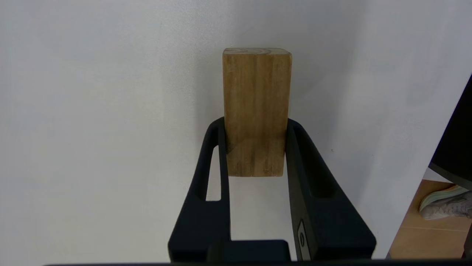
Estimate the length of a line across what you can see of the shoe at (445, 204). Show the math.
True span: about 10.7 cm
Edge pixels: (445, 189), (446, 216)
Apparent span = sqrt((446 - 445)^2 + (216 - 189)^2) = 27 px
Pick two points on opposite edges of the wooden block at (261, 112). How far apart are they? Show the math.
True span: about 2.8 cm
Edge pixels: (224, 112), (287, 112)
Apparent span = 287 - 224 = 63 px
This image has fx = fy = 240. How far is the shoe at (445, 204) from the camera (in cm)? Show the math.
Depth = focal length * true span / apparent span = 240 * 10.7 / 27 = 95.1 cm
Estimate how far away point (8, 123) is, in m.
0.134
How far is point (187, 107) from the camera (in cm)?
13.1
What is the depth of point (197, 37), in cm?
11.7
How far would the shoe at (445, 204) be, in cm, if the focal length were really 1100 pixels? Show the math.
Depth = focal length * true span / apparent span = 1100 * 10.7 / 27 = 435.9 cm
